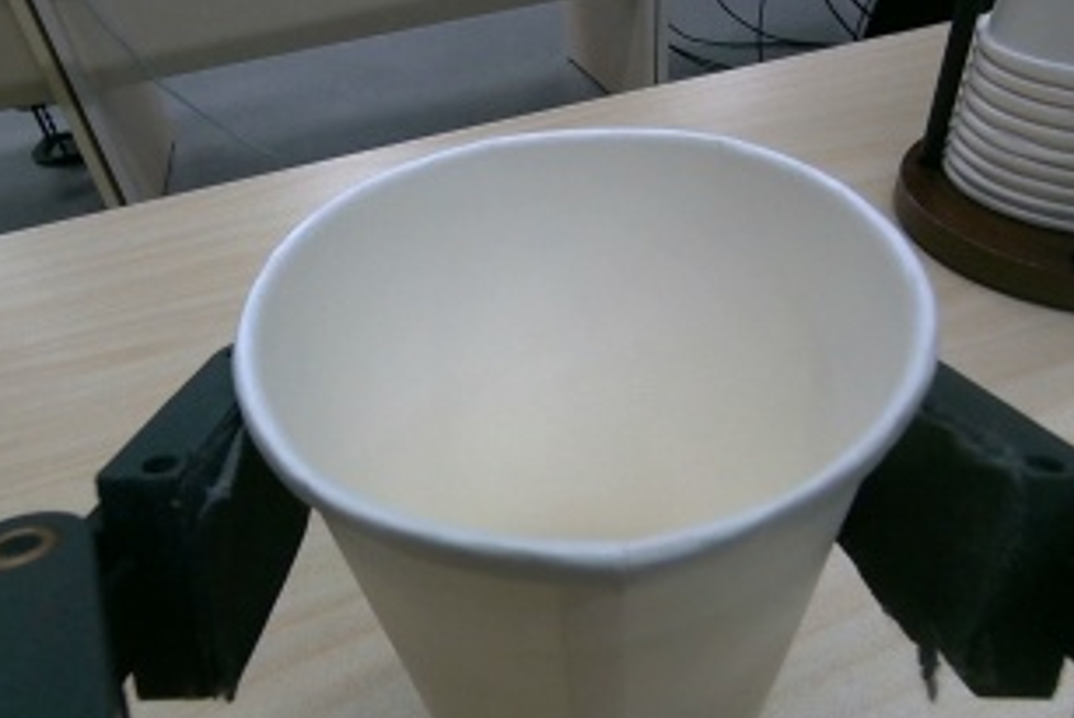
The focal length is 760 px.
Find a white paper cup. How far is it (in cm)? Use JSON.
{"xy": [589, 334], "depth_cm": 10.9}
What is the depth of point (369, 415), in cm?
9.4
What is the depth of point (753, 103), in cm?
33.2
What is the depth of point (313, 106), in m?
2.158
